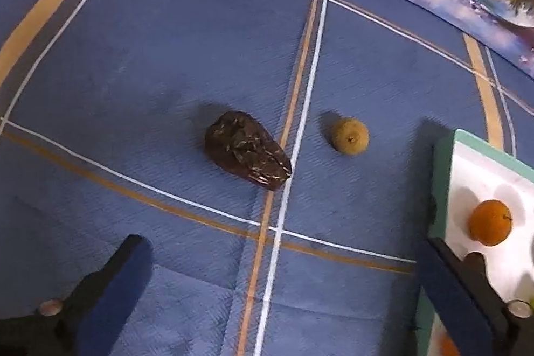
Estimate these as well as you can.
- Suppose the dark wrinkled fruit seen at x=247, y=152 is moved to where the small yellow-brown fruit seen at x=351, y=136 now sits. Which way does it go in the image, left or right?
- Right.
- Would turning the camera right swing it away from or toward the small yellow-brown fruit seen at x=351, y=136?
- Toward.
